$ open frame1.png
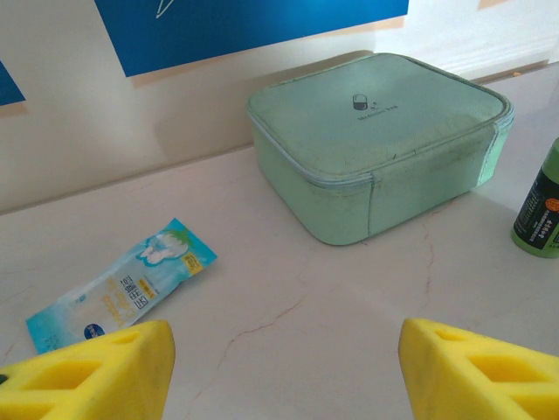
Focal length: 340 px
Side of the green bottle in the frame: right.
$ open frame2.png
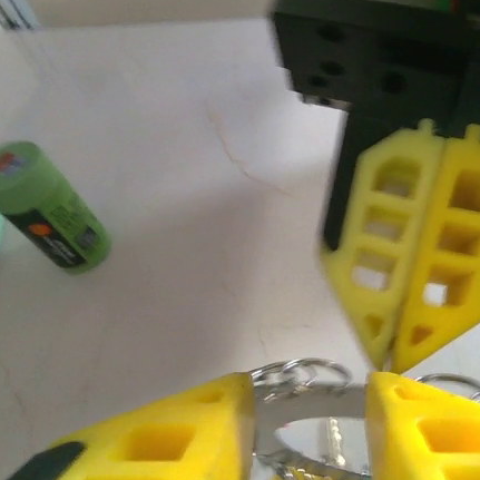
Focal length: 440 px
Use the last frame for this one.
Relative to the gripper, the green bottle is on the left.
